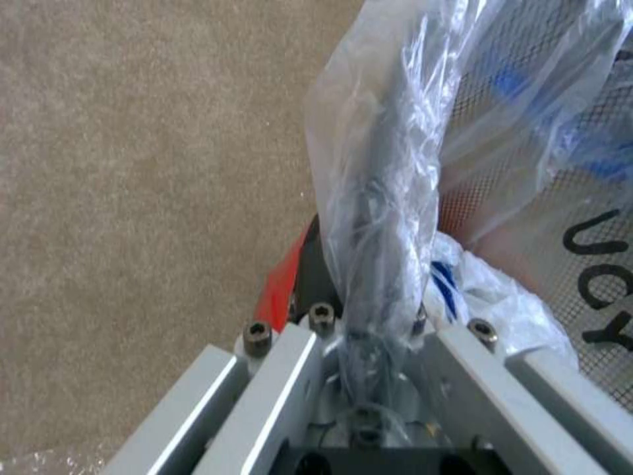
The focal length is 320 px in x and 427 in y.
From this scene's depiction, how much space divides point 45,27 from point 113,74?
10.1 cm

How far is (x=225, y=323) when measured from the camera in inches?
18.62

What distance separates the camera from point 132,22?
52.8 centimetres

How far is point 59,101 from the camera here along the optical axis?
463 mm

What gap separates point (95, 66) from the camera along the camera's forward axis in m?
0.492

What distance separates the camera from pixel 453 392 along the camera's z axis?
82 mm

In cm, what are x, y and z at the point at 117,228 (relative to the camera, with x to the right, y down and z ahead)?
(-27.6, -0.9, 45.2)

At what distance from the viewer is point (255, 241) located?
0.517m

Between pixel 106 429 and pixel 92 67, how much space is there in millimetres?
391

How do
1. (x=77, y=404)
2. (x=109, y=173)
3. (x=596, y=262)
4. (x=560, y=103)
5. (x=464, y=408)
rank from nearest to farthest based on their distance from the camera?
1. (x=464, y=408)
2. (x=560, y=103)
3. (x=596, y=262)
4. (x=77, y=404)
5. (x=109, y=173)

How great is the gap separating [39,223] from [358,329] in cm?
49.5

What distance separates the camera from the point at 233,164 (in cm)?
53.3

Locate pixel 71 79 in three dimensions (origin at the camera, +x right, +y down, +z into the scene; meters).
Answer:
(-0.358, -0.175, 0.476)

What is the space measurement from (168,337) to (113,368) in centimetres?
6.9

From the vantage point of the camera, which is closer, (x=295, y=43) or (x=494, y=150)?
(x=494, y=150)

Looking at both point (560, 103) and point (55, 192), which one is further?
point (55, 192)

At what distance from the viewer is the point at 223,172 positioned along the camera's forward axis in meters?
0.524

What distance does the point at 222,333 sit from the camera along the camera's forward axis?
0.468m

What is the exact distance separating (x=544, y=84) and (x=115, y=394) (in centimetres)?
48.9

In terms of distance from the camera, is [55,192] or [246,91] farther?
[246,91]

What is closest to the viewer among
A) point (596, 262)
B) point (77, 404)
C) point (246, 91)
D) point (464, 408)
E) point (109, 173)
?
point (464, 408)

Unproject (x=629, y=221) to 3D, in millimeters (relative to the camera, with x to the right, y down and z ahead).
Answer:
(162, -6, 164)
